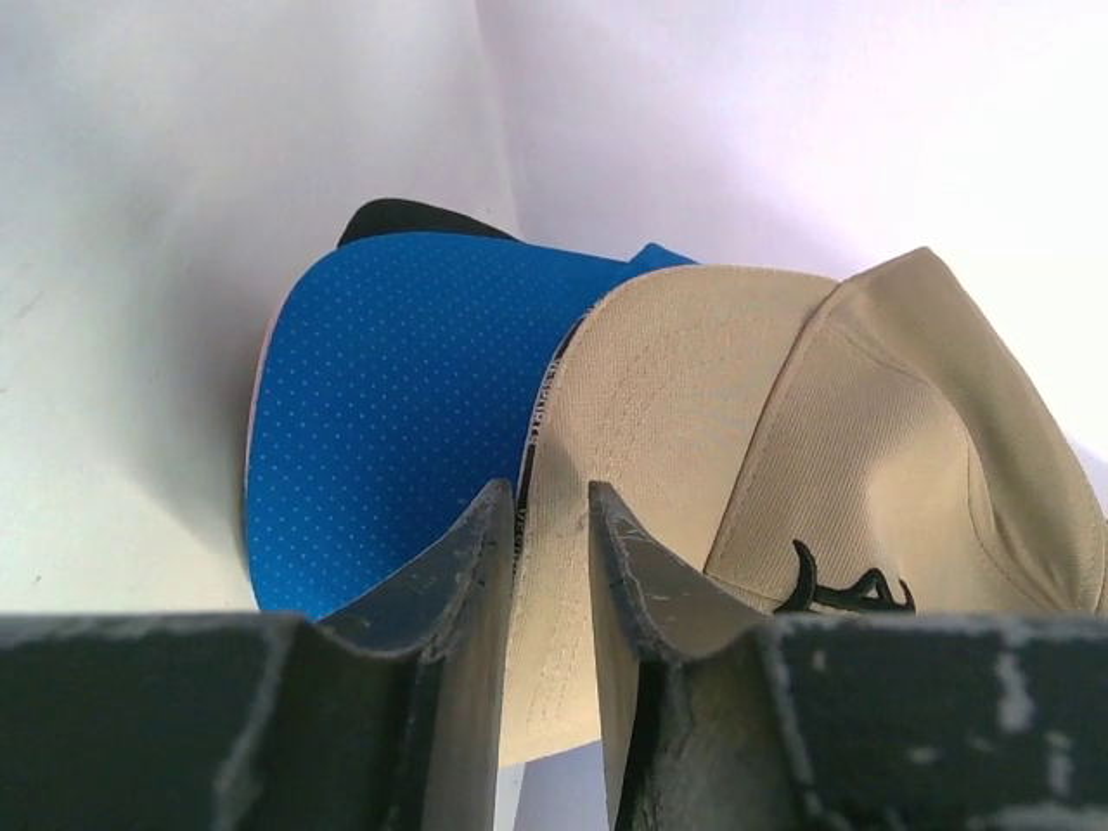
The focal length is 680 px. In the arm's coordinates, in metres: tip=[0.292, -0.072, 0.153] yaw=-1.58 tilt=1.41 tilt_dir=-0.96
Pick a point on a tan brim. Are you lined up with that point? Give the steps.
Tan brim: pixel (831, 450)
Going straight down, the gripper lands at: (11, 462)
Error right in the picture: about 0.067 m
Error up in the picture: about -0.006 m
Picture right, in the arm's axes = (cos(yaw), sin(yaw)) = (cos(-1.58), sin(-1.58)) = (-0.009, -1.000)
Picture up, in the arm's axes = (-sin(yaw), cos(yaw)) = (1.000, -0.009)
Move = error right * picture right + error up * picture up = 0.067 * (-0.009, -1.000) + (-0.006) * (1.000, -0.009) = (-0.007, -0.067) m
Target = tip + move = (0.292, -0.072) + (-0.007, -0.067) = (0.285, -0.139) m
Length of the move = sqrt((-0.007)^2 + (-0.067)^2) = 0.067 m
Lined up (within 0.02 m)? 0.067 >= 0.02, so no
